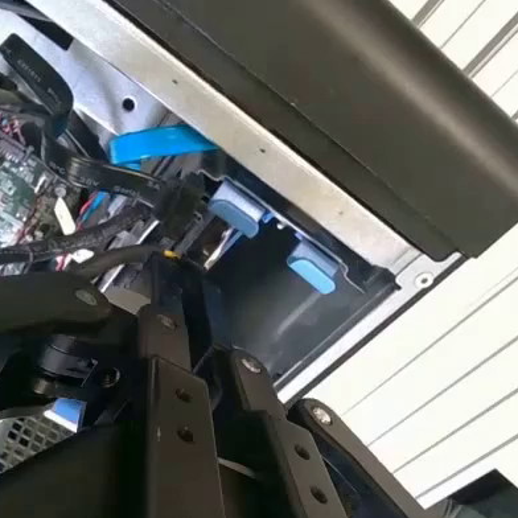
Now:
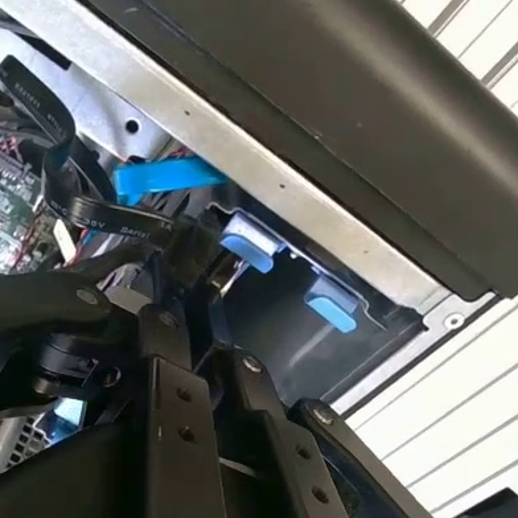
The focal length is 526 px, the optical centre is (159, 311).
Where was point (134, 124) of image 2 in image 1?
[130, 103]
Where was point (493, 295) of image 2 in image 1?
[459, 255]
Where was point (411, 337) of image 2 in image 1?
[386, 296]
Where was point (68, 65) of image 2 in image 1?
[68, 44]
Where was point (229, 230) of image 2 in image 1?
[217, 197]
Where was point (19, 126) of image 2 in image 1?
[21, 108]
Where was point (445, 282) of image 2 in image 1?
[416, 243]
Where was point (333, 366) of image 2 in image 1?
[316, 330]
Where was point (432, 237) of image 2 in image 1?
[402, 199]
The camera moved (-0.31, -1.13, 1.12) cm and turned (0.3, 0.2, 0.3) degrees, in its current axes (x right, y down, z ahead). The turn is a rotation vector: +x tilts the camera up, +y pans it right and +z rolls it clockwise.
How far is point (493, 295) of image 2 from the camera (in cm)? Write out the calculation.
Same point in image 1: (459, 255)
Lens distortion: small
With the camera's turn undone = (459, 255) rotated by (-0.3, -0.2, -0.3) degrees = (456, 256)
Parallax in y = 256 - 295 = -39 px
Pixels from centre = 256 - 311 = -55 px
Depth = (focal length * move down - pixels from centre * move ahead) / parallax = (526 * (-1.13) - (-55) * 1.12) / (-39) = (-594.38 - (-61.6)) / (-39) = -532.78 / (-39) = 13.7 cm
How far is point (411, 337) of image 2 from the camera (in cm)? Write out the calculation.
Same point in image 1: (386, 296)
Lens distortion: small
With the camera's turn undone = (386, 296) rotated by (-0.3, -0.2, -0.3) degrees = (384, 298)
Parallax in y = 298 - 337 = -39 px
Pixels from centre = 298 - 311 = -13 px
Depth = (focal length * move down - pixels from centre * move ahead) / parallax = (526 * (-1.13) - (-13) * 1.12) / (-39) = (-594.38 - (-14.56)) / (-39) = -579.82 / (-39) = 14.9 cm
